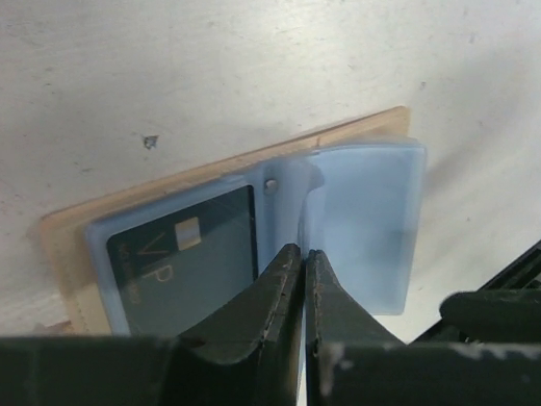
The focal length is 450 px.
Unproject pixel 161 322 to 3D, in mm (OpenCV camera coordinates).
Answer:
(-40, 45, 175)

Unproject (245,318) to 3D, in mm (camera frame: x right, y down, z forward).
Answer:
(-5, 22, 87)

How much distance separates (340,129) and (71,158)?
10.4 centimetres

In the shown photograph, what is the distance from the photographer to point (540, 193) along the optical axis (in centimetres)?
35.9

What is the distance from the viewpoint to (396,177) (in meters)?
0.196

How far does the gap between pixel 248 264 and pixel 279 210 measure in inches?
1.03

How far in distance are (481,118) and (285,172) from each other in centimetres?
14.4

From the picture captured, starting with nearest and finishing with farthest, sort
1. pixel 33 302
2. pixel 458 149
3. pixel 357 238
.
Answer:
pixel 33 302
pixel 357 238
pixel 458 149

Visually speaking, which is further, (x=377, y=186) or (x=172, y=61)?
(x=377, y=186)

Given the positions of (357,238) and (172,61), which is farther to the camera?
(357,238)

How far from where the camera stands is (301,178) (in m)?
0.178

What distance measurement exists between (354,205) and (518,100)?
155 millimetres

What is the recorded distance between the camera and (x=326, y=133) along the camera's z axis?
0.613 feet

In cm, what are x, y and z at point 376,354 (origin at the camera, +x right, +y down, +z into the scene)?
(0.8, 1.1, 3.2)

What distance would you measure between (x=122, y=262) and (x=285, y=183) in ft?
0.217

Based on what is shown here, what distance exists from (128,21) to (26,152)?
4.5 cm

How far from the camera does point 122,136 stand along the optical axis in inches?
5.52

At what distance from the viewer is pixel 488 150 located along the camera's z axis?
0.274m

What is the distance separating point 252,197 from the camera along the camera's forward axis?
0.176m

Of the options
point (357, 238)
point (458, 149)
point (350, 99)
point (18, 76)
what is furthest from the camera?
point (458, 149)

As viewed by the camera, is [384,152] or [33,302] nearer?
[33,302]

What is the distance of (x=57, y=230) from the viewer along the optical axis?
142 mm

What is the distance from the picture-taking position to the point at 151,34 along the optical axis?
0.132 m
